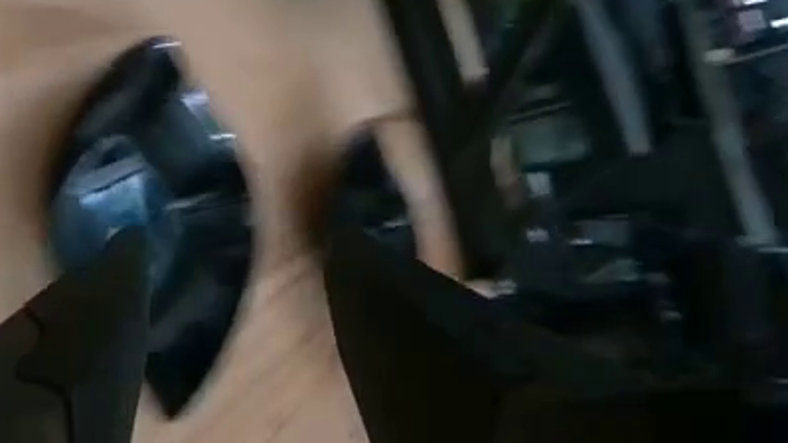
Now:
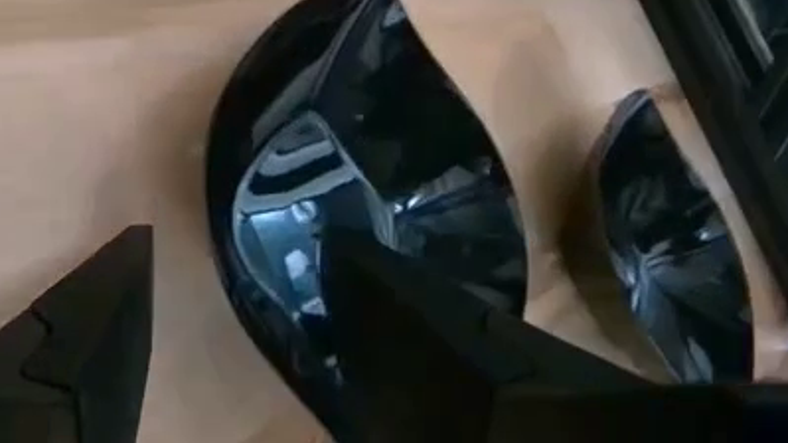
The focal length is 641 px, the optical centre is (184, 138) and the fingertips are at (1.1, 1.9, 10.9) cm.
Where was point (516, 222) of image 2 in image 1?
[255, 216]
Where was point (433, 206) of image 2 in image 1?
[201, 205]
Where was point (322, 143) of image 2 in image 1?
[130, 156]
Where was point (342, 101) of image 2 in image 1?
[146, 127]
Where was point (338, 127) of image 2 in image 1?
[142, 144]
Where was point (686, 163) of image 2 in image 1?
[388, 173]
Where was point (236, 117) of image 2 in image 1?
[70, 137]
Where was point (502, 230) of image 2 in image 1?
[245, 222]
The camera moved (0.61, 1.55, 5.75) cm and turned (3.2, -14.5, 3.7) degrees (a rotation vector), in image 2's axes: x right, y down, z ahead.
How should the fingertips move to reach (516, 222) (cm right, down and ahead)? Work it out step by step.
Match in image 1: (255, 216)
Lens distortion: small
With the camera's turn undone = (255, 216) rotated by (-3.2, 14.5, -3.7) degrees = (436, 248)
Disparity in x = 436 - 516 = -80 px
Pixels from centre = 436 - 184 = 252 px
Depth = (focal length × move right - pixels from centre × move ahead) / disparity = (641 × 0.61 - 252 × 5.75) / (-80) = (391.01 - 1449) / (-80) = -1057.99 / (-80) = 13.2 cm
Right of the camera = (x - centre x) × depth / focal length = (516 - 184) × 13.2 / 641 = 6.8 cm
Down from the camera = (y - centre y) × depth / focal length = (222 - 138) × 13.2 / 641 = 1.7 cm
Offset = (right, down, depth) - fingertips = (6.8, 1.7, 13.2) - (1.1, 1.9, 10.9) = (5.7, -0.2, 2.3) cm
Would closing now pinch that exact spot? no
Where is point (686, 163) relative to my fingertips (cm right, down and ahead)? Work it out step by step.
Match in image 1: (388, 173)
Lens distortion: small
With the camera's turn undone = (388, 173) rotated by (-3.2, 14.5, -3.7) degrees = (592, 195)
Disparity in x = 592 - 686 = -94 px
Pixels from centre = 592 - 184 = 408 px
Depth = (focal length × move right - pixels from centre × move ahead) / disparity = (641 × 0.61 - 408 × 5.75) / (-94) = (391.01 - 2346) / (-94) = -1954.99 / (-94) = 20.8 cm
Right of the camera ≈ 16.5 cm
Down from the camera ≈ 0.8 cm
Offset = (right, down, depth) - fingertips = (16.5, 0.8, 20.8) - (1.1, 1.9, 10.9) = (15.4, -1.1, 9.9) cm
Would closing now pinch that exact spot? no
